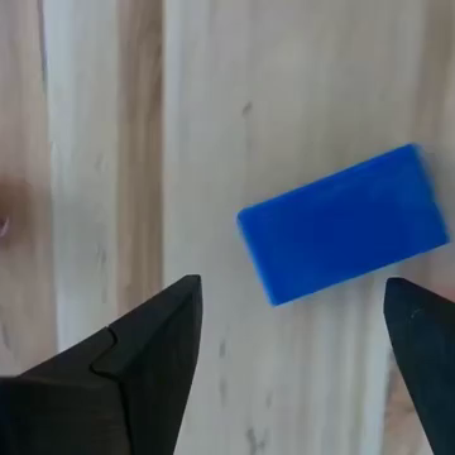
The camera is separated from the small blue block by 5 in.
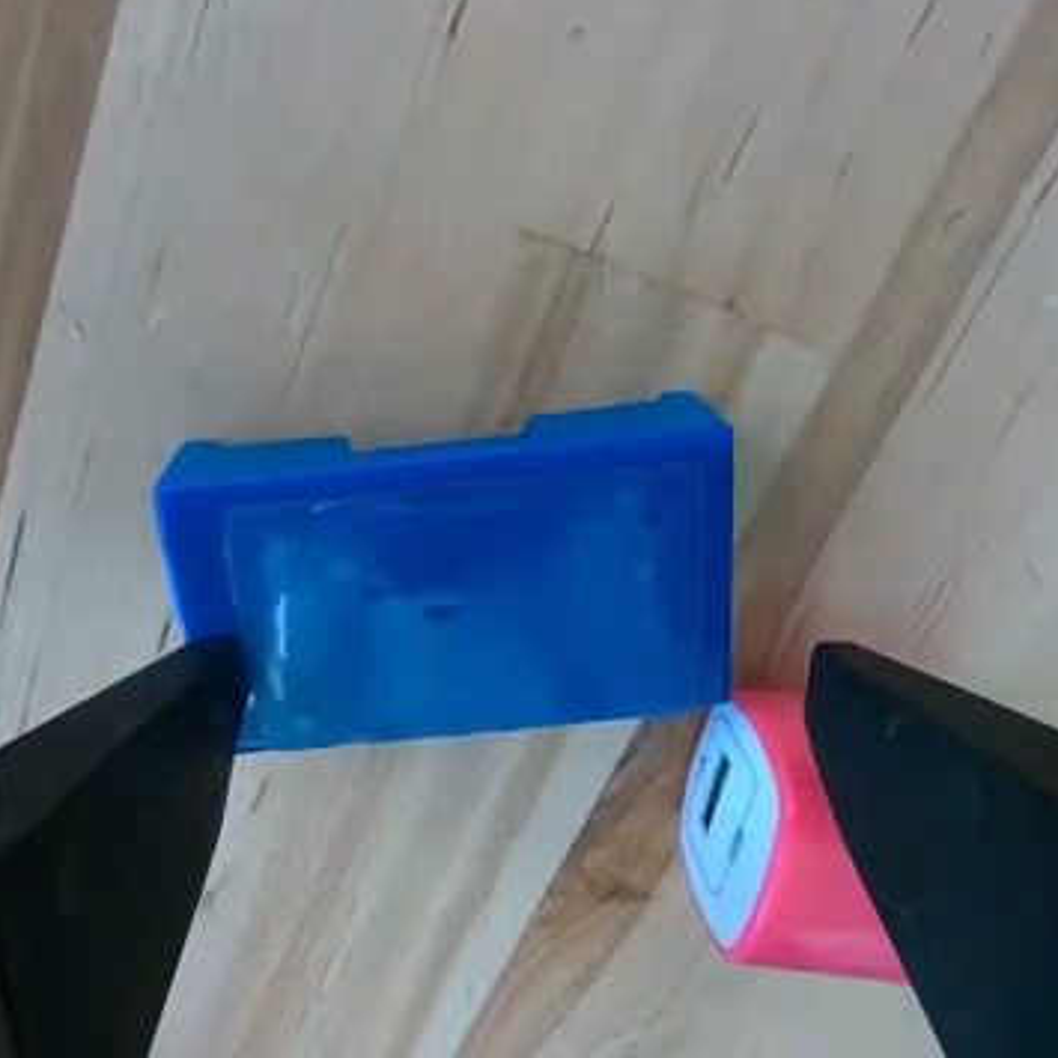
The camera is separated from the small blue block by 4 in.
